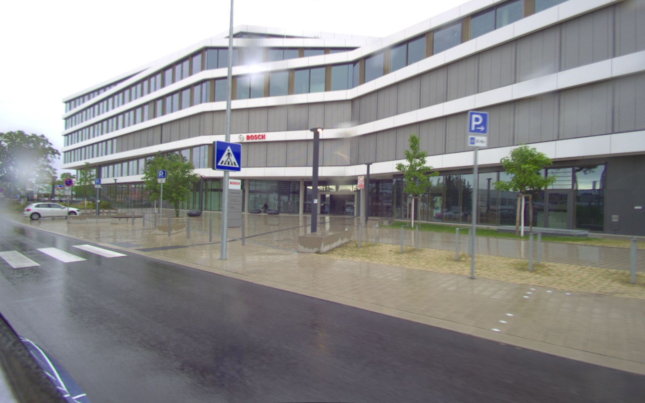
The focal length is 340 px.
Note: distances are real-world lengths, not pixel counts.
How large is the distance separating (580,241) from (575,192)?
33.8ft

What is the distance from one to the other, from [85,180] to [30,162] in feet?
114

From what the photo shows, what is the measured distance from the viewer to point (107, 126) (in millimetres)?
67785

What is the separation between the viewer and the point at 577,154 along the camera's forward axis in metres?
20.0

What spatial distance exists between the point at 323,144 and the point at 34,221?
28119 mm

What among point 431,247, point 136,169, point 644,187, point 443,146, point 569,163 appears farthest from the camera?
point 136,169

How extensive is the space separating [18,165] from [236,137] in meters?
47.4

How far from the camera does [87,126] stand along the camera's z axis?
245 ft

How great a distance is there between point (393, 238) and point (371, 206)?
2747 cm

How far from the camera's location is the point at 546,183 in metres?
15.8

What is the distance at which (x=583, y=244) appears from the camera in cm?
1207

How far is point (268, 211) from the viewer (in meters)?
44.2

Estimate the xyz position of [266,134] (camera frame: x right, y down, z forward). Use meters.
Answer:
(-6.18, -7.85, 40.95)

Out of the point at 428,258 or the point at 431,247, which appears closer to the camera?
the point at 428,258

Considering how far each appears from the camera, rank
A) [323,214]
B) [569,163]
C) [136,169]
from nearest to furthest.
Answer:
[569,163], [323,214], [136,169]

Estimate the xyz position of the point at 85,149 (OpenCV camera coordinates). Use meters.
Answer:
(-52.92, -11.21, 76.36)

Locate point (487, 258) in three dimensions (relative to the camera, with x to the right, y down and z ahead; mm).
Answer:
(4459, 1482, 8778)

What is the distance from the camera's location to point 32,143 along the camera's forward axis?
201 ft

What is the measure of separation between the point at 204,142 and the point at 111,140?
3392 cm

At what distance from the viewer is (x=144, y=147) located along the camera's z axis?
56091 mm

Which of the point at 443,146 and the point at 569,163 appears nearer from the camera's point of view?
the point at 569,163

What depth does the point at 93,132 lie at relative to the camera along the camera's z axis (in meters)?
72.9

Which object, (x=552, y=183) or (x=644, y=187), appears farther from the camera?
(x=644, y=187)
